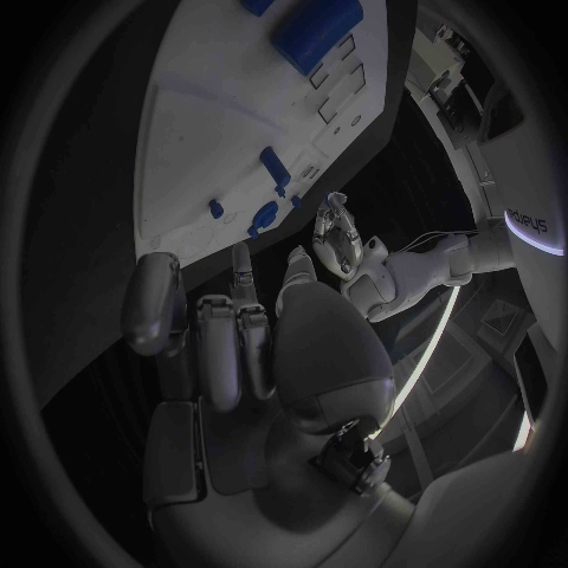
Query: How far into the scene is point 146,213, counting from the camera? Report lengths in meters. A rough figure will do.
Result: Point 146,213 appears at a camera distance of 0.11 m.
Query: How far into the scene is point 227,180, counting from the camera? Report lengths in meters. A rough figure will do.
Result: Point 227,180 appears at a camera distance of 0.16 m.
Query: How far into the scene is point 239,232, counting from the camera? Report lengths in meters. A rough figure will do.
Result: Point 239,232 appears at a camera distance of 0.35 m.
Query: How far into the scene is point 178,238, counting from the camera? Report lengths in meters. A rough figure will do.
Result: Point 178,238 appears at a camera distance of 0.19 m.
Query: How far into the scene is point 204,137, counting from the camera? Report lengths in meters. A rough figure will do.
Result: Point 204,137 appears at a camera distance of 0.10 m.
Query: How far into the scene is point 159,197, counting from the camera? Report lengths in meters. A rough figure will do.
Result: Point 159,197 appears at a camera distance of 0.11 m.
